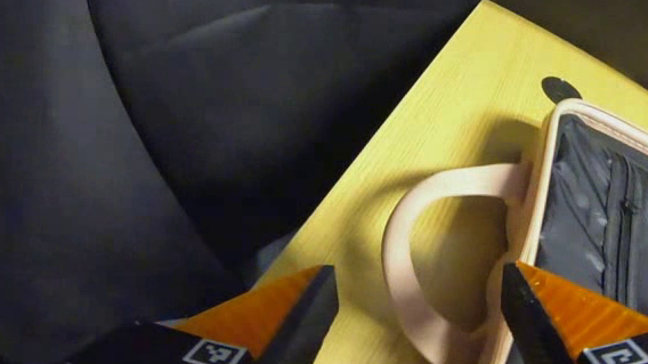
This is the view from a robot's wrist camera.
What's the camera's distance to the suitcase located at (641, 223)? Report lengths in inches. ~7.8 in
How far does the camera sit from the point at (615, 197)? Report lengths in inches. ~8.3 in
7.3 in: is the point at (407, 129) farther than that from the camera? yes
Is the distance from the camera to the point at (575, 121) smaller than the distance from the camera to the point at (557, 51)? yes
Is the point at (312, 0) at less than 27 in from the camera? yes
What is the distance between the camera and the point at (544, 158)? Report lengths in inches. ~8.0 in
